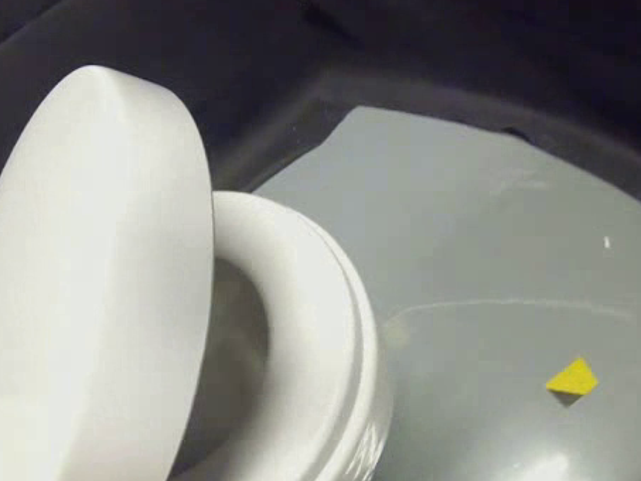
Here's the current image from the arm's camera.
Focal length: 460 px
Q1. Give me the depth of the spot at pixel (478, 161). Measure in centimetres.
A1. 80.3cm

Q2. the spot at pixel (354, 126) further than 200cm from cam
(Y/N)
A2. N

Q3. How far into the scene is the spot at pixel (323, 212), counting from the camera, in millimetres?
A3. 861mm

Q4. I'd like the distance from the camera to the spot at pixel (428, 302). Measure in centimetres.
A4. 67.2cm

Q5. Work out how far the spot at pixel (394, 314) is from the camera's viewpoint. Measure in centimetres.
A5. 68.0cm

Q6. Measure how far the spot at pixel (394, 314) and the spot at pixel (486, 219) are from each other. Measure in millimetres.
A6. 238mm

